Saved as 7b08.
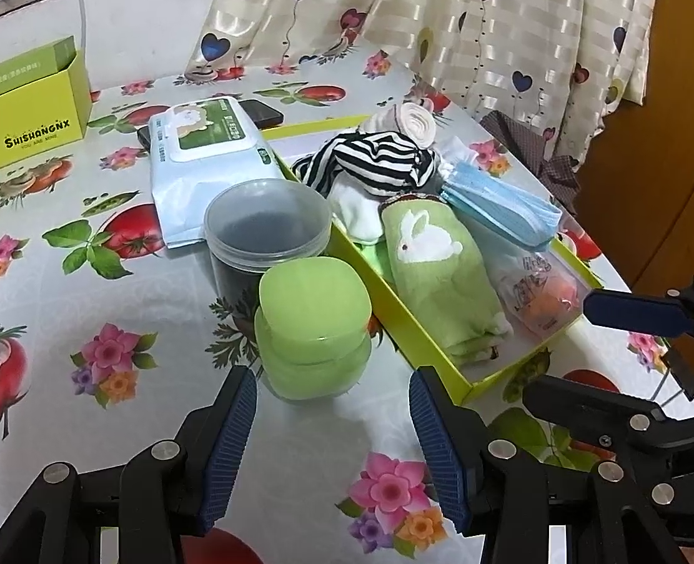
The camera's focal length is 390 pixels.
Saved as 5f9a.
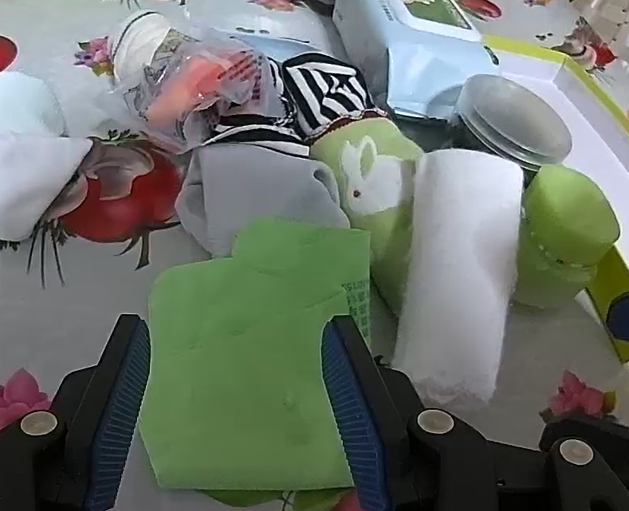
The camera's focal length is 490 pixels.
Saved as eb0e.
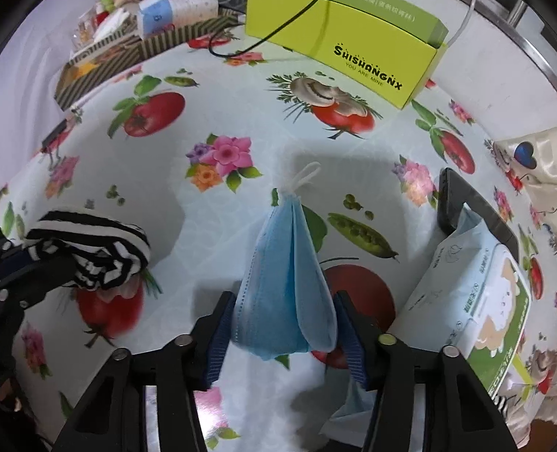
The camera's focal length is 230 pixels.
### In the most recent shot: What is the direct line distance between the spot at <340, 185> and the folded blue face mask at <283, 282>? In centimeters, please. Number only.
9.2

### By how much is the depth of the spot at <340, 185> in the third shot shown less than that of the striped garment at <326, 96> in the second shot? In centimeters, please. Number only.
8.5

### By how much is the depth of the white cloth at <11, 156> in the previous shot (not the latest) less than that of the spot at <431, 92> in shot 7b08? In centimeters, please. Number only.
27.7

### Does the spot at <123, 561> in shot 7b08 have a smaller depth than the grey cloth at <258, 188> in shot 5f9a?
Yes.

